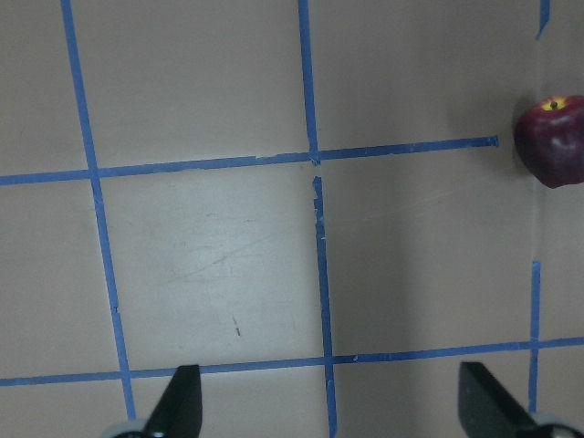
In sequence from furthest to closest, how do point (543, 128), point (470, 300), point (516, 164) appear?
point (470, 300)
point (516, 164)
point (543, 128)

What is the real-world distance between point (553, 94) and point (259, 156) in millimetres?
313

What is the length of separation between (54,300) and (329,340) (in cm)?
32.4

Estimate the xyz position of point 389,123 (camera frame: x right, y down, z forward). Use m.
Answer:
(0.094, -0.100, 0.449)

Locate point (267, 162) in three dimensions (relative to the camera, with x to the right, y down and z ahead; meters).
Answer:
(-0.034, -0.060, 0.458)

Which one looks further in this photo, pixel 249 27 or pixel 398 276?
pixel 398 276

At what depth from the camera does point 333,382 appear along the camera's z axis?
516mm

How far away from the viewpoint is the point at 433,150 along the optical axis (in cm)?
45.5

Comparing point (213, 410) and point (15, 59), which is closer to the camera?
point (15, 59)

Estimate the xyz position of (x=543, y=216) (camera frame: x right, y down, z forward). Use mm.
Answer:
(270, -2, 471)

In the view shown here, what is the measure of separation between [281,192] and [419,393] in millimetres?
299

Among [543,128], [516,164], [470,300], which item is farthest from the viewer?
[470,300]

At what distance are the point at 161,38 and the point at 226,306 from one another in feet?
0.969

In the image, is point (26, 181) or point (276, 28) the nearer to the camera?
point (276, 28)

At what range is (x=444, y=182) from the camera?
0.463 m

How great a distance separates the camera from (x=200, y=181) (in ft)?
1.518

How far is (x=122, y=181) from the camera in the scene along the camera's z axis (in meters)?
0.462

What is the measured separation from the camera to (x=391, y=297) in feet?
1.619

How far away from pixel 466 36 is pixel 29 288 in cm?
55.0

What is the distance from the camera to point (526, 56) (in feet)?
1.414

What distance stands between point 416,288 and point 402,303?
23mm

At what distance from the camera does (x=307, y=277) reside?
0.488m

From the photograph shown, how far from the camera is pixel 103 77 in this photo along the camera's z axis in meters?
0.437
